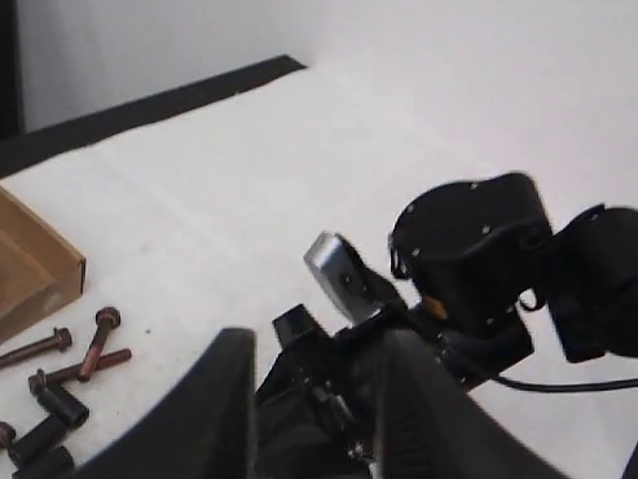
Taking depth into account, what's the distance between point (522, 189) and the box at (31, 256)? Write numbers in words.

forty-two centimetres

For the log: distance between point (483, 354) and the loose bolts at (18, 352)? Write numbers in words.

thirty-three centimetres

nearer the camera? the loose bolts at (18, 352) or point (522, 189)

point (522, 189)

Does point (606, 233) or the box at (31, 256) sit farther from the camera?

the box at (31, 256)

Guess how far point (418, 315) is from the lens. Write numbers in words.

thirty-six centimetres

I want to know how far point (606, 233) is from point (423, 464). Write numbers in words.

twenty-six centimetres

From where this photo was taken, how far away is point (423, 464)? Write numbers in words.

nine centimetres

